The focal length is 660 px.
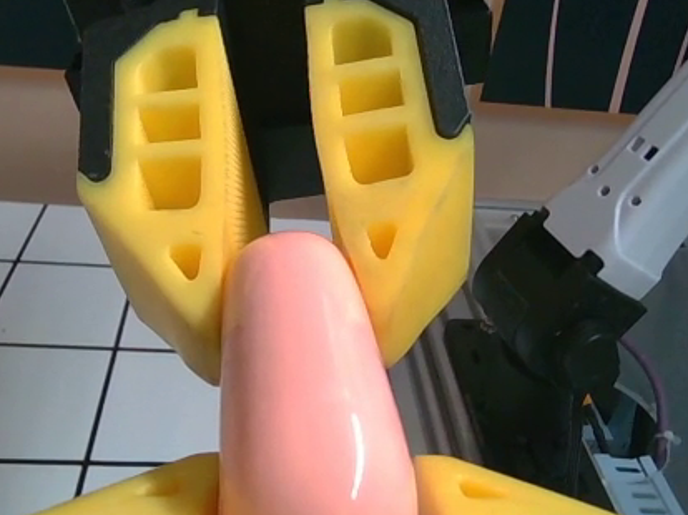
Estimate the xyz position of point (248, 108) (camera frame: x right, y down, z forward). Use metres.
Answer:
(-0.023, -0.036, 0.160)

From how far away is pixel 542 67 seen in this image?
2.165ft

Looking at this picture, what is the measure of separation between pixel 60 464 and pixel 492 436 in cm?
27.9

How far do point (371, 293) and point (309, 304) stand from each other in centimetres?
1.5

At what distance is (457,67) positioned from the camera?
0.112 metres

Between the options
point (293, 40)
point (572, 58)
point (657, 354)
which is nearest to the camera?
point (293, 40)

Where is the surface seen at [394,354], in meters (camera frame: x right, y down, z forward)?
(0.008, 0.015, 0.105)

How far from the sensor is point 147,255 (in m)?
0.101

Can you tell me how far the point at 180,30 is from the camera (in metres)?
0.120

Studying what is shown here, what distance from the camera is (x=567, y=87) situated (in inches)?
26.59

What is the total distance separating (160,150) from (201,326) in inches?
1.26

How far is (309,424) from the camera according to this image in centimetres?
7.2

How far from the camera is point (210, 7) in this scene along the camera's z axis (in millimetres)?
123

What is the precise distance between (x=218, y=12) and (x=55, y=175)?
0.605 metres

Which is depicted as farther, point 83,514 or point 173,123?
point 173,123

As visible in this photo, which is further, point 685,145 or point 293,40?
point 685,145

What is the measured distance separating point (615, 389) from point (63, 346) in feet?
1.356

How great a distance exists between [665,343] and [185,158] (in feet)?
1.849

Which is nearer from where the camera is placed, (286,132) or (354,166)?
(354,166)

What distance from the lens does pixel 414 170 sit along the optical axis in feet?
0.343

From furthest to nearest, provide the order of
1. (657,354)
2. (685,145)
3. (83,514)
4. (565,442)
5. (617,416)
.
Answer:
(657,354) → (617,416) → (565,442) → (685,145) → (83,514)

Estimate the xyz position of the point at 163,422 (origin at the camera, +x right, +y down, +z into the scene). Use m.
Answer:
(-0.119, 0.109, 0.428)

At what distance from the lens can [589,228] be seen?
1.196 ft
